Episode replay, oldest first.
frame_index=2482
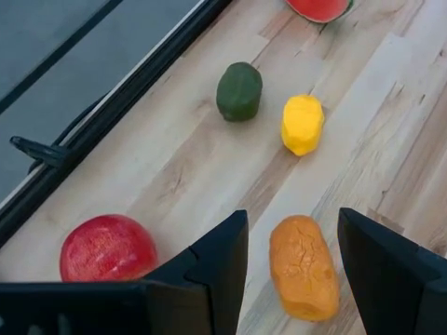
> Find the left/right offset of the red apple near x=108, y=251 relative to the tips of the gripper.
My estimate is 14.5 cm to the left.
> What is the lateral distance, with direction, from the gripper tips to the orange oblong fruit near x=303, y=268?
Just about 2.3 cm to the right.
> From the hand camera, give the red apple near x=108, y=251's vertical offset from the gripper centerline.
9.7 cm down in the tool frame.
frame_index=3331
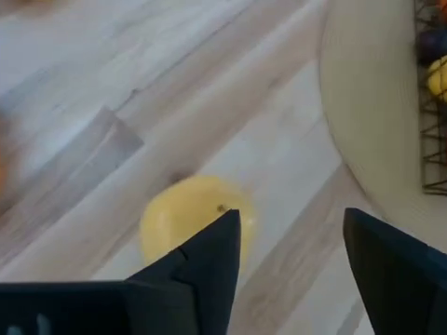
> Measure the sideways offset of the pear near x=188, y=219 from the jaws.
About 5.8 cm to the left.
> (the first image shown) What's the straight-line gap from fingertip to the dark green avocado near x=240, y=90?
The dark green avocado near x=240, y=90 is 25.9 cm away.
